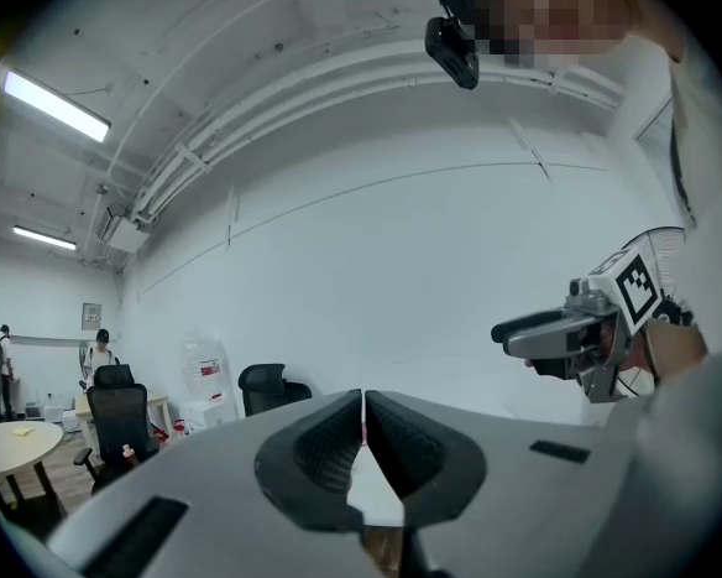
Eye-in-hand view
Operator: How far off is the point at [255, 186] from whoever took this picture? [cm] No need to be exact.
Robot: 141 cm
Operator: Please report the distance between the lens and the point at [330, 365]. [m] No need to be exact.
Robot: 1.00 m
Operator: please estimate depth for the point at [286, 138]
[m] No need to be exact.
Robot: 1.44 m
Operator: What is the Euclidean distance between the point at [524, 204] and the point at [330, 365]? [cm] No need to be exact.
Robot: 148 cm
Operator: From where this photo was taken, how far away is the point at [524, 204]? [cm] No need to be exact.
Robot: 84 cm
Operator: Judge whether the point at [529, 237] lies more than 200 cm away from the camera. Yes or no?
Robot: No
